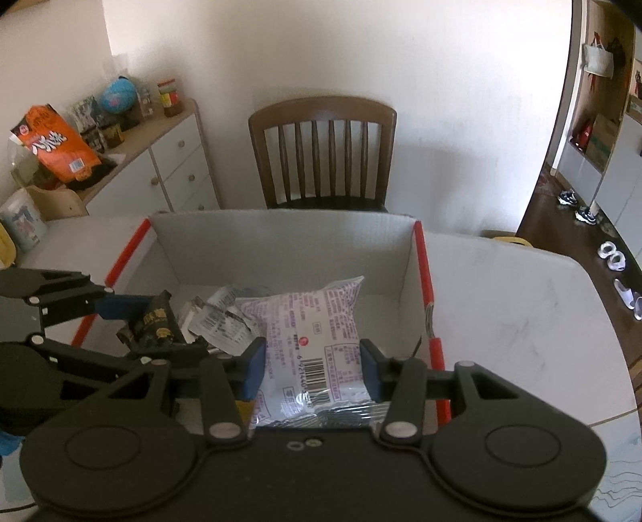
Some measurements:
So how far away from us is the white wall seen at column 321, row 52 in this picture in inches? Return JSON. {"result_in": 28.5}
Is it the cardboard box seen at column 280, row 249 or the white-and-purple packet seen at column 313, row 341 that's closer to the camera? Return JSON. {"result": "white-and-purple packet"}
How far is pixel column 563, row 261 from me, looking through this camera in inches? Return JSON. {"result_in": 13.7}
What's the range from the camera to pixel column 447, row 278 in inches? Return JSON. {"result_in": 13.4}
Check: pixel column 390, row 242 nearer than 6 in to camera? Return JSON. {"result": false}
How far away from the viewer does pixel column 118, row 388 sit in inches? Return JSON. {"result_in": 2.5}
